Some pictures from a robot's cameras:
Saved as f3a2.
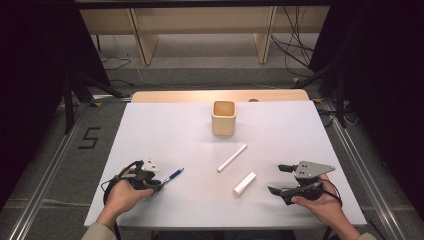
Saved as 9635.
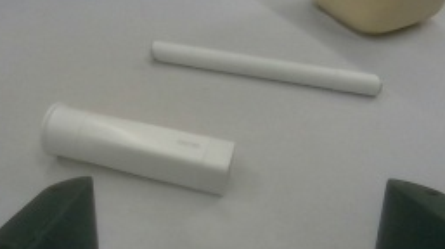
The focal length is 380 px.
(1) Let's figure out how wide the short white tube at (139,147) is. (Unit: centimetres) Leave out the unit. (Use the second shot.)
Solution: 2.5
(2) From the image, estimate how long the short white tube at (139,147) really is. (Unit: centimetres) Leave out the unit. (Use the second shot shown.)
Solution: 9.0
